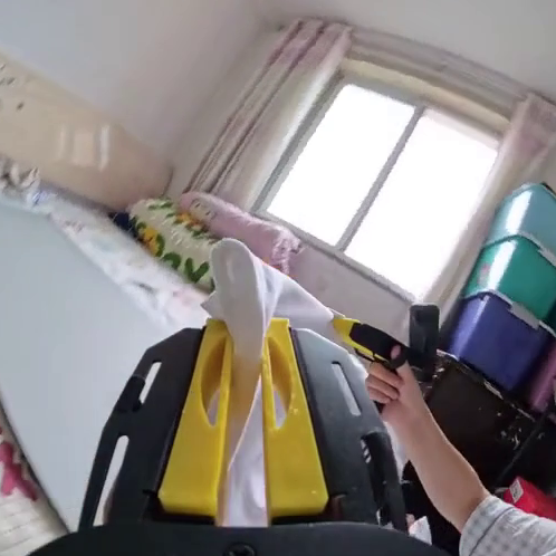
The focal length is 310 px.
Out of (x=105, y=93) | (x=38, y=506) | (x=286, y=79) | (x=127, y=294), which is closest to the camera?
(x=38, y=506)

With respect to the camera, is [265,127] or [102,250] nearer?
[102,250]

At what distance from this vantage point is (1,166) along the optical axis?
1.685 meters

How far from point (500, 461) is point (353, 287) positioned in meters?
2.093

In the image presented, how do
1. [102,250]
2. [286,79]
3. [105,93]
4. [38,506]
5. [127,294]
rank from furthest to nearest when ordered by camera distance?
[286,79] → [105,93] → [102,250] → [127,294] → [38,506]

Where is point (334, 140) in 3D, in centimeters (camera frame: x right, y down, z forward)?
(69.3, -166.2, 359.4)

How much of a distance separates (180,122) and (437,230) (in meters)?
3.285

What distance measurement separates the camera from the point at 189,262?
2.566 meters

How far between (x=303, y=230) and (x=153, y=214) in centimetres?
158.8

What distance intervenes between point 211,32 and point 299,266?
10.298 feet

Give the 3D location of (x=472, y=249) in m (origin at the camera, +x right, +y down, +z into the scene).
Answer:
(1.801, -0.296, 2.610)

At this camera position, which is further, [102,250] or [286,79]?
[286,79]

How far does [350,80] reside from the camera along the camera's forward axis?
363.5cm

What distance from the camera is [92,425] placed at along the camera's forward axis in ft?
1.683

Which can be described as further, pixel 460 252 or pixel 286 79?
pixel 286 79

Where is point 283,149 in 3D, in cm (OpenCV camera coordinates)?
(7.6, -151.2, 354.0)

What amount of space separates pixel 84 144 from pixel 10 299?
2.741 metres

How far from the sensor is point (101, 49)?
2.360m

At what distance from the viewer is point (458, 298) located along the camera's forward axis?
2.534m

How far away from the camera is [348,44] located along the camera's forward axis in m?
3.398

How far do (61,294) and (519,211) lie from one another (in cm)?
297.6

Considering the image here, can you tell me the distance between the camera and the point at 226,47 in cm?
352.8

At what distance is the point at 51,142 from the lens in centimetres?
237.6
